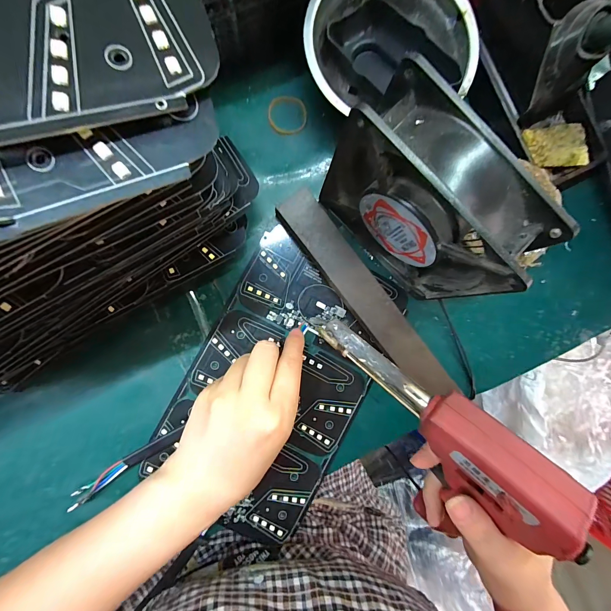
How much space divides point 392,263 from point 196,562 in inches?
12.92

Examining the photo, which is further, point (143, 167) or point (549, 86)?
point (549, 86)

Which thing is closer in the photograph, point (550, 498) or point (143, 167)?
point (143, 167)

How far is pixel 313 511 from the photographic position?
348 mm

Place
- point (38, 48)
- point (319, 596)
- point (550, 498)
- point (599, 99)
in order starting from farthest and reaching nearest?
point (599, 99) > point (319, 596) > point (550, 498) > point (38, 48)

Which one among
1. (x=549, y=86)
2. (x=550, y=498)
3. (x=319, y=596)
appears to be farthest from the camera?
(x=549, y=86)

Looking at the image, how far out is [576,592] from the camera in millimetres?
1102

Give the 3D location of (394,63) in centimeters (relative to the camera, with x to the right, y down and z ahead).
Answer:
(7.1, -19.2, 24.4)

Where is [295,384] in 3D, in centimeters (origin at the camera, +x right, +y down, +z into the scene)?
(-0.6, 5.3, 20.6)

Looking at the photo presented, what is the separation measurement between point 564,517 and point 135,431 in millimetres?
271

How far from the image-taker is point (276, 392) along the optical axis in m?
0.193

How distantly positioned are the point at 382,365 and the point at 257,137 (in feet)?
0.681

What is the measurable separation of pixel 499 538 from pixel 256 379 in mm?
166

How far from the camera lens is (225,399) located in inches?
7.31

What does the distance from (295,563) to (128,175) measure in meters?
0.268

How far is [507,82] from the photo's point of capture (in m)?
0.237

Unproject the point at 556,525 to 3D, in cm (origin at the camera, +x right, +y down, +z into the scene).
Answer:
(11.4, 10.0, 14.1)

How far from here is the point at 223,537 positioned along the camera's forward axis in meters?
0.299

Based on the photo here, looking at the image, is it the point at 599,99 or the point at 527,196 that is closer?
the point at 527,196

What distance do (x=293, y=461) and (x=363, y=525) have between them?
0.664 feet

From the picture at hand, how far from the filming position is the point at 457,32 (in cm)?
23.6

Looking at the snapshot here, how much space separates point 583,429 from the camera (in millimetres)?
561

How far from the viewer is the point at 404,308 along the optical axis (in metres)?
0.262
